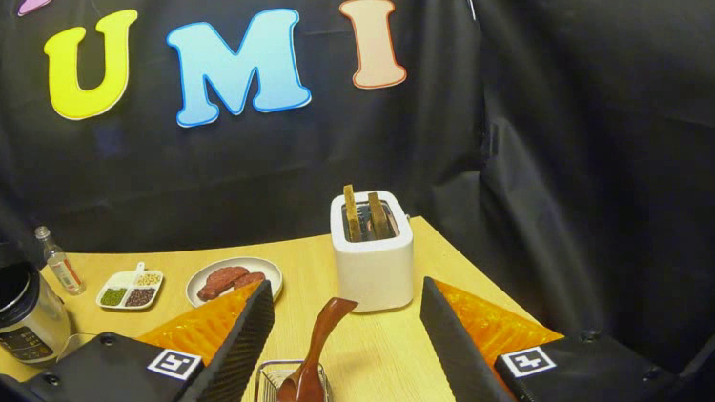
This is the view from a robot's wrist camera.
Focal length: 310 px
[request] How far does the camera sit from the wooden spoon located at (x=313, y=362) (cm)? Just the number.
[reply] 24.1
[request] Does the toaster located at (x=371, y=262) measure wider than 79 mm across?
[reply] Yes.
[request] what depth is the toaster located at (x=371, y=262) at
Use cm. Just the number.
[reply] 41.7
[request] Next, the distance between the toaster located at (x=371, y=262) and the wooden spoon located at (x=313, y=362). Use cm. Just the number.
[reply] 19.9
